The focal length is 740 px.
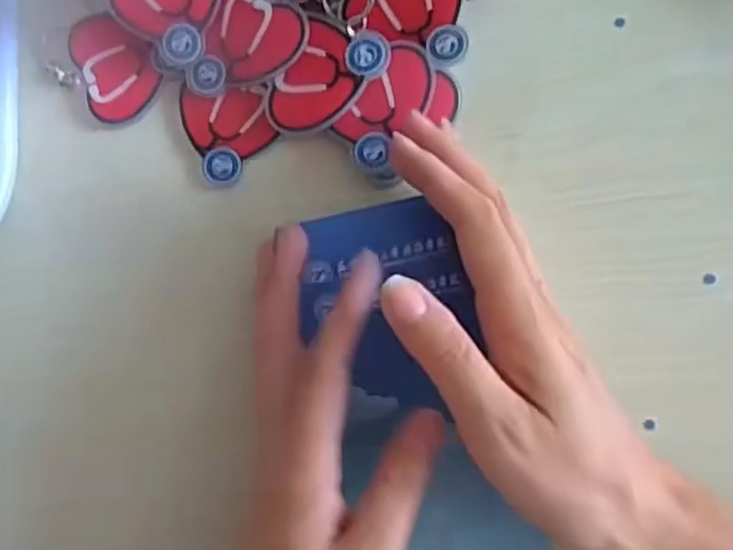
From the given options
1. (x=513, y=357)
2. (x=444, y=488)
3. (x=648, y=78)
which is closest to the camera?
(x=513, y=357)

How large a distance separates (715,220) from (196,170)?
0.221 meters

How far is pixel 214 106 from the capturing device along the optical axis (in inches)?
12.76

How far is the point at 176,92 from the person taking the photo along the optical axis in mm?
324

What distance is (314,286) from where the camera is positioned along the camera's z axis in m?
0.304

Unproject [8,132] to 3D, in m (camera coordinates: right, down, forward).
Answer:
(-0.128, -0.051, 0.244)

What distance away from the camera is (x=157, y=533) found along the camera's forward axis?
0.310 m

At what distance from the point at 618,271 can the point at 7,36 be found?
0.862 ft

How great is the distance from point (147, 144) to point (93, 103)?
0.032 meters

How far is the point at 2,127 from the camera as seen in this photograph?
243 mm

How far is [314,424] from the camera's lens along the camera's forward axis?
10.23 inches

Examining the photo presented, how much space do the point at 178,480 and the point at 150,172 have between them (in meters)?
0.139

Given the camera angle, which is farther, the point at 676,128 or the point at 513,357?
the point at 676,128

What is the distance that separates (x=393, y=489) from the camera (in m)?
0.260

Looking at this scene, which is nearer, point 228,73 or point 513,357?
point 513,357

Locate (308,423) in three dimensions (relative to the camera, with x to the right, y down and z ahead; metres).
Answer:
(-0.022, 0.052, 0.260)

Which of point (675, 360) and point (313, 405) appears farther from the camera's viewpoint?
point (675, 360)

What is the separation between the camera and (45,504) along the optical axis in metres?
0.314

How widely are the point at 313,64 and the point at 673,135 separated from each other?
0.156 meters

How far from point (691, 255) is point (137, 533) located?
0.865 ft

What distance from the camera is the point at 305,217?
32.6 cm

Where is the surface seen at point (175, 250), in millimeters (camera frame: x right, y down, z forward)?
(-87, -11, 325)

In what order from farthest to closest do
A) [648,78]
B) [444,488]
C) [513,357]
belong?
[648,78] → [444,488] → [513,357]
